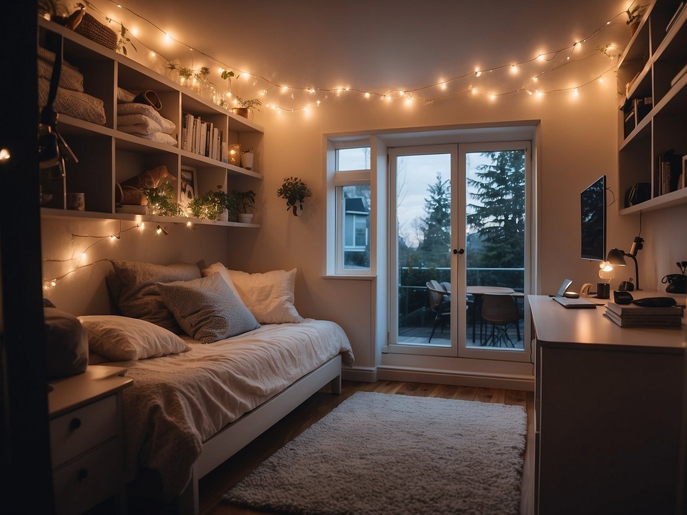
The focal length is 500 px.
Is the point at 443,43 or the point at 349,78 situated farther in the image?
the point at 349,78

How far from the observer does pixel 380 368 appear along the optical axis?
13.8 ft

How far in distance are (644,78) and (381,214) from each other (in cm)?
209

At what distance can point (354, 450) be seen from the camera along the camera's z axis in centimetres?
264

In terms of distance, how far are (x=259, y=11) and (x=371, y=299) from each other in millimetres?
2226

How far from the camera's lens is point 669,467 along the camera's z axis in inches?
56.9

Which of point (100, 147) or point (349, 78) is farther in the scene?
point (349, 78)

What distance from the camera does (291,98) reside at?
425 centimetres

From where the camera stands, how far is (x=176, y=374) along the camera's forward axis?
2111mm

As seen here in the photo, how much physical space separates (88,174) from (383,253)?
232 cm

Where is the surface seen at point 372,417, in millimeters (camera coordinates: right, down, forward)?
(186, 1018, 3176)

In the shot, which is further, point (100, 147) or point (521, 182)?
point (521, 182)

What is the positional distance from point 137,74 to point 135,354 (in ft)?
5.29

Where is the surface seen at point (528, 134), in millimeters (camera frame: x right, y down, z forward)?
(1462, -975, 3911)

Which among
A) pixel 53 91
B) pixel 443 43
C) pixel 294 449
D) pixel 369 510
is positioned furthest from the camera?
pixel 443 43

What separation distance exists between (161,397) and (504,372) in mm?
2863

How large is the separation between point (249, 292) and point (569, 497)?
2733 mm

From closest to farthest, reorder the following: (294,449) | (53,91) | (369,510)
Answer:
(53,91) < (369,510) < (294,449)

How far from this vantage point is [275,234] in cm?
431

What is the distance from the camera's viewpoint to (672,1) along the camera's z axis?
2.41 m

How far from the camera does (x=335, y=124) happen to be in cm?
416

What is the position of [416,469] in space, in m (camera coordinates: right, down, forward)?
(0.35, 1.03, 2.41)

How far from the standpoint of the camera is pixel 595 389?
1514 millimetres
